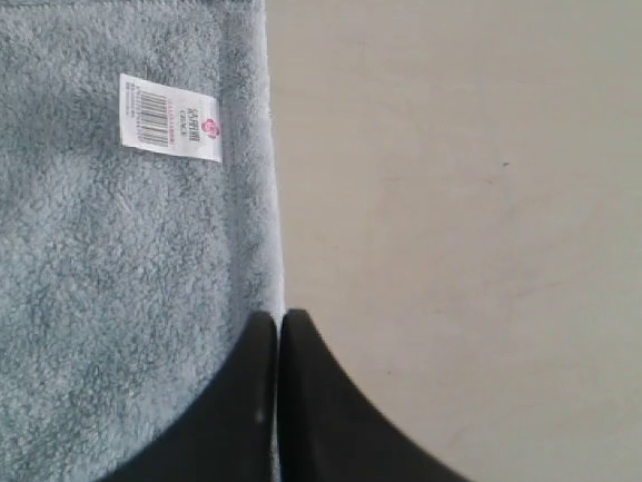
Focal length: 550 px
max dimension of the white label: 4 centimeters
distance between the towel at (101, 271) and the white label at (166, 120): 7 centimeters
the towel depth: 22 centimeters
